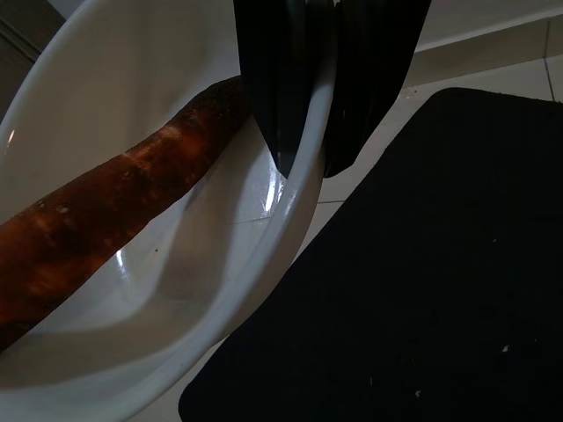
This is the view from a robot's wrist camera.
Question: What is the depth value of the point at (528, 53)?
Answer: The point at (528, 53) is at a depth of 860 millimetres.

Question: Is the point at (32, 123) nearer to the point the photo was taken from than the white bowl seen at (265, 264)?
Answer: no

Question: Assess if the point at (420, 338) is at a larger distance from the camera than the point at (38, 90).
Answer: yes

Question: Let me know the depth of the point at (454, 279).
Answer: Along the camera's viewing axis, the point at (454, 279) is 352 millimetres out.

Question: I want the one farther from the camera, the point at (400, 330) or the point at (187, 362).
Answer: Between the point at (400, 330) and the point at (187, 362), the greater distance from the camera belongs to the point at (400, 330).

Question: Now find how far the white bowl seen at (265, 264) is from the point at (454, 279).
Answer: Measured point to point, the point at (454, 279) and the white bowl seen at (265, 264) are 338 millimetres apart.

